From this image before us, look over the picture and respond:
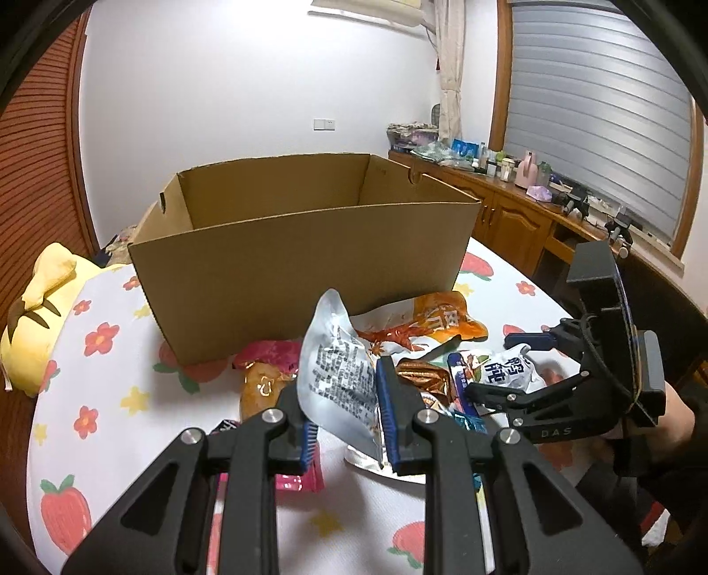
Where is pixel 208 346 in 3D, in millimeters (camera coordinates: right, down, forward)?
(-120, 44, 201)

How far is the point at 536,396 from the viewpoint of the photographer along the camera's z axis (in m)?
0.145

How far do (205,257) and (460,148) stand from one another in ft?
6.814

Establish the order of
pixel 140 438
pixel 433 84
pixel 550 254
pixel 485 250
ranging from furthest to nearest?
1. pixel 433 84
2. pixel 550 254
3. pixel 485 250
4. pixel 140 438

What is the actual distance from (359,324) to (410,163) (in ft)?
6.501

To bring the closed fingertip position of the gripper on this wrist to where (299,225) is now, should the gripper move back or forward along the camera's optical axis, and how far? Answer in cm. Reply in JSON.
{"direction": "forward", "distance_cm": 4.3}

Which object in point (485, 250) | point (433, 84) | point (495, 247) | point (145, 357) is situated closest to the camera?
point (145, 357)

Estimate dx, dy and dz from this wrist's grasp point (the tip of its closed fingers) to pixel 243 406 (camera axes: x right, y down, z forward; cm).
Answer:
(-7.1, 3.9, 2.7)

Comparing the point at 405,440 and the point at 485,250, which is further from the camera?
the point at 485,250

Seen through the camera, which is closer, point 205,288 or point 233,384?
point 205,288

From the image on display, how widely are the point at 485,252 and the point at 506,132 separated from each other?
5.712 ft

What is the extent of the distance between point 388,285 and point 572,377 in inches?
7.10

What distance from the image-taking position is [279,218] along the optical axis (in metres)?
0.163

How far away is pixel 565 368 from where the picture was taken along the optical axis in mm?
226

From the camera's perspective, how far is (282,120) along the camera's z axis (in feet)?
5.360

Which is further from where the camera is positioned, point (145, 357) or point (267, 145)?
point (267, 145)

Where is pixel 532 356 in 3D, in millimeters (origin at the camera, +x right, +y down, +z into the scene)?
(195, 68, 241)

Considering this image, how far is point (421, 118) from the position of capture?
6.568 ft

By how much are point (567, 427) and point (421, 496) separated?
10.4 centimetres

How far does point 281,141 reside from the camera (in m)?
1.731

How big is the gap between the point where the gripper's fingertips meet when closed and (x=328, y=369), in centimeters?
4.2

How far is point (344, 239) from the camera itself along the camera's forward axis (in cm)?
19.7

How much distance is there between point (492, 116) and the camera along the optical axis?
4.777ft

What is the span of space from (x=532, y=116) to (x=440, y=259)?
186.7 centimetres

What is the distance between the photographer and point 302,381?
81 mm

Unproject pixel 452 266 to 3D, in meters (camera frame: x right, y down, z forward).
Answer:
(0.109, -0.030, 0.282)

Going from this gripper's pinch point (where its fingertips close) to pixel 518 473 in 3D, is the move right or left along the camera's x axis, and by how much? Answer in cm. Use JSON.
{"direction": "right", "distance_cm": 4.0}
